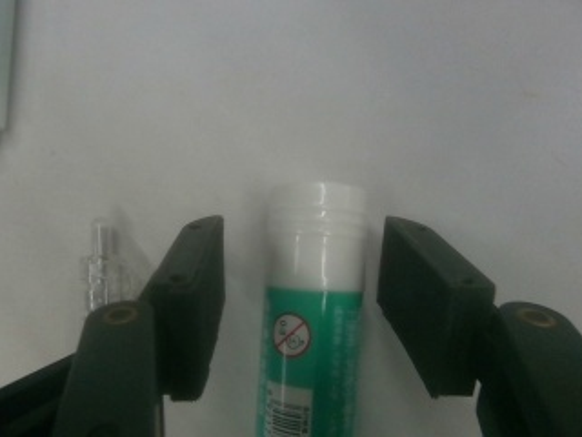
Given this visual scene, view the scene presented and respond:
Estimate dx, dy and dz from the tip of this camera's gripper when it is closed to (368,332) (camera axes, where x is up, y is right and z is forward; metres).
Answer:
(-0.026, 0.020, 0.001)

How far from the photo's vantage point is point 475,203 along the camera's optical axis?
0.117 m

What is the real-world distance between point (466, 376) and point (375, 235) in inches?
2.02

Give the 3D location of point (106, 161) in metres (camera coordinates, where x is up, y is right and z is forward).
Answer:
(0.019, -0.060, 0.124)

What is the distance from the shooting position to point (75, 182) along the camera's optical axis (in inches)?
4.87

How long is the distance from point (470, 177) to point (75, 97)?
0.417 feet

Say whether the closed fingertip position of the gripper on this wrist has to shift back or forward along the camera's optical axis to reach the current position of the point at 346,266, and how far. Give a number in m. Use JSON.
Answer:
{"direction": "back", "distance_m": 0.019}

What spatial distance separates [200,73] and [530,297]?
0.118 meters

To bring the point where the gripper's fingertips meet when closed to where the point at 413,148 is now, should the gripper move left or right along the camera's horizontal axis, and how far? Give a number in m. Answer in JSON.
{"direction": "right", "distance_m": 0.034}

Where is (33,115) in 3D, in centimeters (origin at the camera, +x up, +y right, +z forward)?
(3.5, -8.7, 12.7)

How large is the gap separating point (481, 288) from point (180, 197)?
0.087m

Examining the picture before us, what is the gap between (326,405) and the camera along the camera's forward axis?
8.9 cm

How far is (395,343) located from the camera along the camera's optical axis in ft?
0.372

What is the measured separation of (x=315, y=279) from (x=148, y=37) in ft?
0.322

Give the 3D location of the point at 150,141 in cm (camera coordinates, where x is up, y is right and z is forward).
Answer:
(2.5, -4.5, 12.4)

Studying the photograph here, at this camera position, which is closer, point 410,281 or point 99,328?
point 99,328

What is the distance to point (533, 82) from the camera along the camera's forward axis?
0.120 m

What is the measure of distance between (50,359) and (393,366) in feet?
0.340

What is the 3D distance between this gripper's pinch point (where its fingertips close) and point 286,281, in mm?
21

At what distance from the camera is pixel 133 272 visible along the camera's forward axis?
11.9 cm

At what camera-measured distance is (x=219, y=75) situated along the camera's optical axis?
125mm

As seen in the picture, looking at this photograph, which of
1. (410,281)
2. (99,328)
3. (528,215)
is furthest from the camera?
(528,215)

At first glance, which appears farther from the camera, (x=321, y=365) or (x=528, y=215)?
(x=528, y=215)

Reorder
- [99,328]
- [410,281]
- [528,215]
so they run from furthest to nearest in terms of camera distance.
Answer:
[528,215], [410,281], [99,328]

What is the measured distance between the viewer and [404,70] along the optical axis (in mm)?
123

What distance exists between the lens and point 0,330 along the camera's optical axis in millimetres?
119

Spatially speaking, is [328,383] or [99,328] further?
[328,383]
